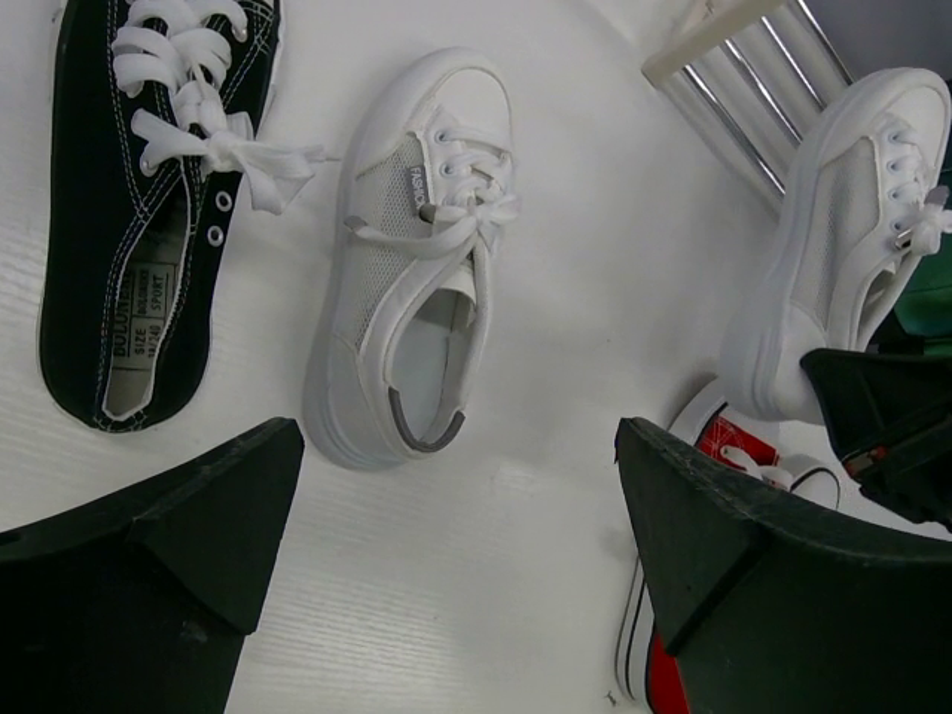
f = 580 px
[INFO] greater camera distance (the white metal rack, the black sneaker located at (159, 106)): the white metal rack
